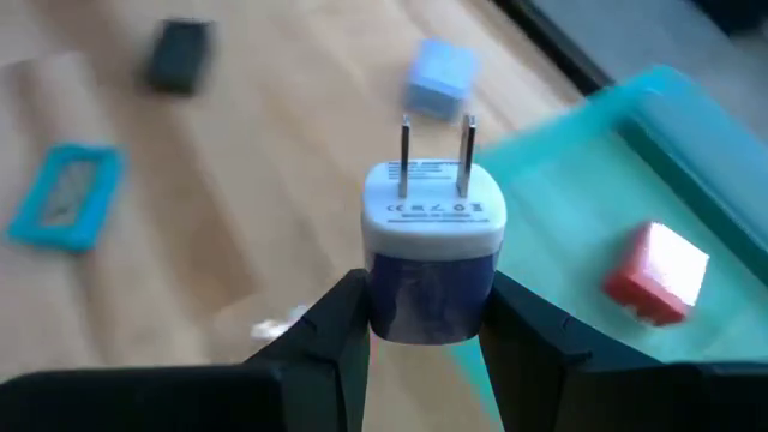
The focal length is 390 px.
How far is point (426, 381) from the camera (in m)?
0.225
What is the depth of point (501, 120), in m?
0.327
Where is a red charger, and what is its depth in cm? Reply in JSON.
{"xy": [654, 283], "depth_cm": 24.9}
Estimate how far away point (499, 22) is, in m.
0.388
